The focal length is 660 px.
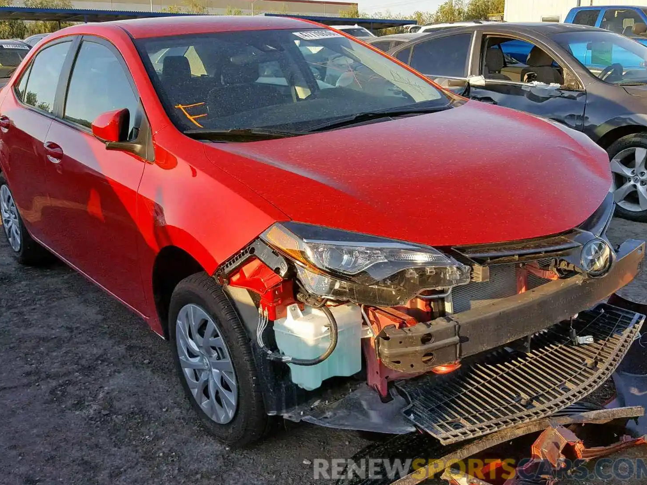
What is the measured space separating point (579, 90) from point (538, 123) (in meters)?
2.76

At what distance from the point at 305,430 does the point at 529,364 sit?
0.98 meters

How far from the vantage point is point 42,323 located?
4081mm

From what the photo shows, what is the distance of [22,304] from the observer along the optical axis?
437 cm

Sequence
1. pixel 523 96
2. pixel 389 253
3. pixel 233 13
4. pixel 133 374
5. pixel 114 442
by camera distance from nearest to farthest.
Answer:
pixel 389 253 < pixel 114 442 < pixel 133 374 < pixel 523 96 < pixel 233 13

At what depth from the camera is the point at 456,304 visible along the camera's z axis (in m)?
2.34

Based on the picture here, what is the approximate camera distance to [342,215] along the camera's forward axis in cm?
230

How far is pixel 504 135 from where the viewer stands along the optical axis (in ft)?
10.0

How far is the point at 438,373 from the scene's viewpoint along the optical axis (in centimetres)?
244

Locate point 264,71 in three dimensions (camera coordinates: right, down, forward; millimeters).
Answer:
(-312, -906, 3478)

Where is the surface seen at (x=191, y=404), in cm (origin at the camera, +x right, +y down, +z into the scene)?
(-59, 72, 295)

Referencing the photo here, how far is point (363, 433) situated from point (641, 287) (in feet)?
7.50

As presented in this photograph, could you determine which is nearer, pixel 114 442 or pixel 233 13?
pixel 114 442

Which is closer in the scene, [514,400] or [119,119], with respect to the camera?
[514,400]

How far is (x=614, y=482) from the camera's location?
8.01ft

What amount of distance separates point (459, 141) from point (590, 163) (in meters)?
0.63

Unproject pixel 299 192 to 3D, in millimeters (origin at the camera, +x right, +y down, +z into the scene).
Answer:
(-89, -184, 2400)

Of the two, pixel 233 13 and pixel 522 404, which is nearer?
pixel 522 404

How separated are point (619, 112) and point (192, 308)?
4322mm

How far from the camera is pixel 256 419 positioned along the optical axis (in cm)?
252

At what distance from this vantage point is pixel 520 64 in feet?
21.3

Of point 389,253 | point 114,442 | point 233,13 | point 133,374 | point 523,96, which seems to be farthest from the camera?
point 233,13

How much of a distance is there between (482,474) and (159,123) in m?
1.97
